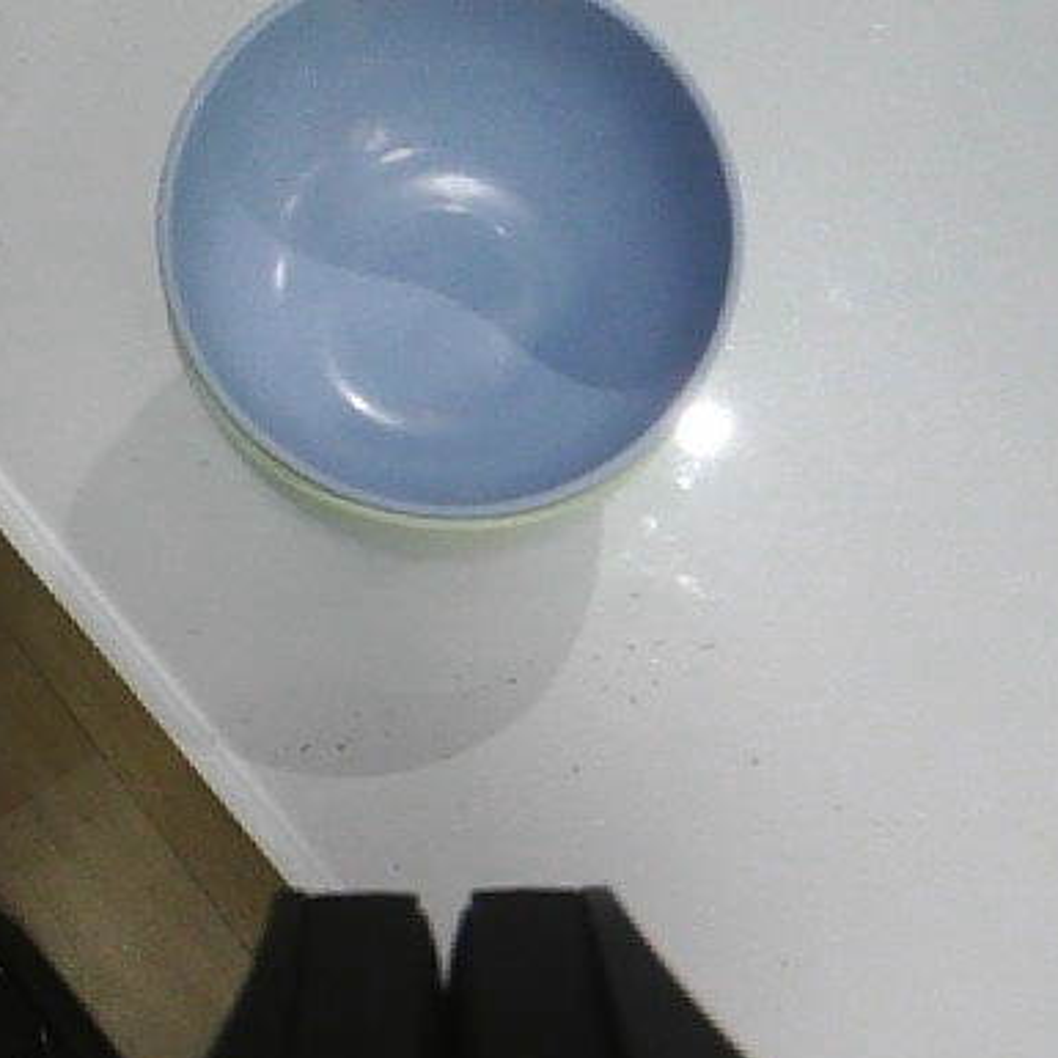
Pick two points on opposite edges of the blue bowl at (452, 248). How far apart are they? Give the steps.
Actual size ≈ 13.2 cm
Edge pixels: (163, 262), (732, 262)
Apparent size = 732 - 163 = 569 px
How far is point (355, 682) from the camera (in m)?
0.35
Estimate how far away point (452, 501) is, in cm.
33.9
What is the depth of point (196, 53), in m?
0.42
